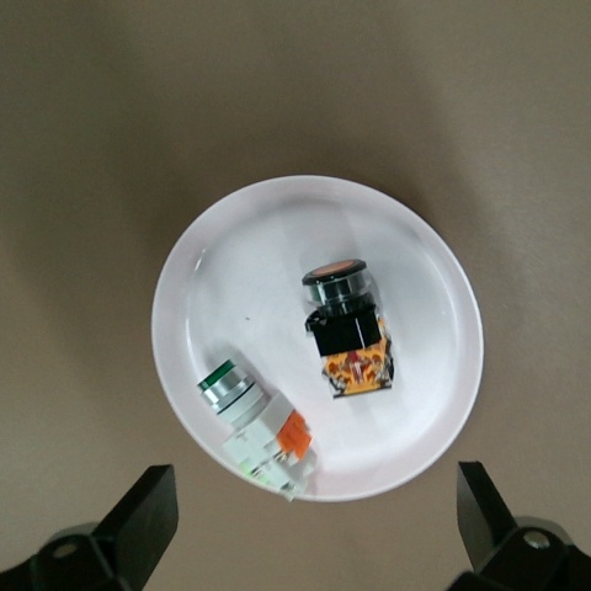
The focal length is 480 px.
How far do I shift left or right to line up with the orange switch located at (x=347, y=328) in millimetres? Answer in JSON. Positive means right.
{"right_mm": 12}
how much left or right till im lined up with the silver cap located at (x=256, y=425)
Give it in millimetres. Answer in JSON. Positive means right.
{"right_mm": -38}
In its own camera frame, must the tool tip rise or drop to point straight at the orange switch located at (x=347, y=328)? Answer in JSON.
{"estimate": "up"}
